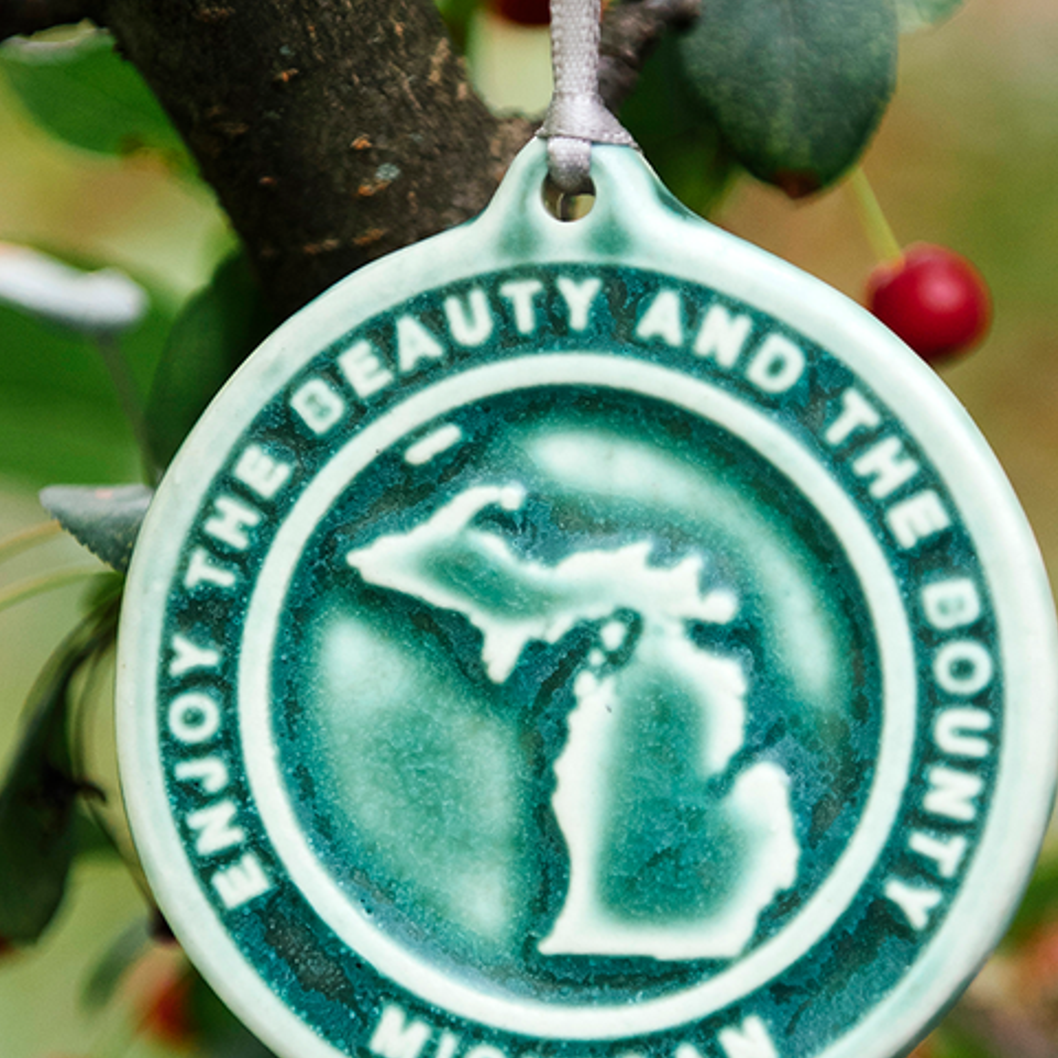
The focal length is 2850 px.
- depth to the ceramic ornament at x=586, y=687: 21.0 centimetres.
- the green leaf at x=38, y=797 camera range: 22.9 centimetres.
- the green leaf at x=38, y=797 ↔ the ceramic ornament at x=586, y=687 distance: 4.9 centimetres.
